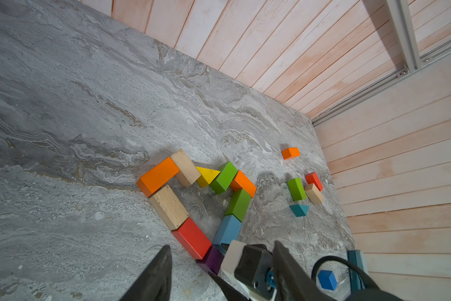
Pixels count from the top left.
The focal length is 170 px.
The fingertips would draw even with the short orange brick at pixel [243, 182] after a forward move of 23.6 centimeters.
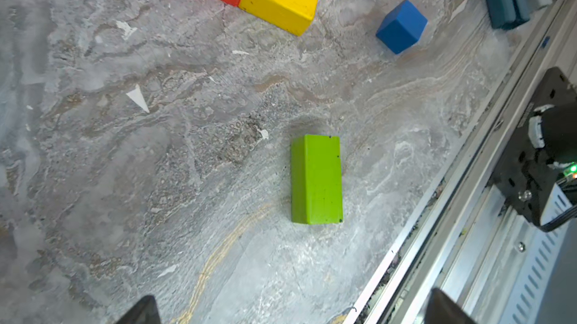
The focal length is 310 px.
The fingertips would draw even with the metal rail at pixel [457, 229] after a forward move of 16.4 centimeters.
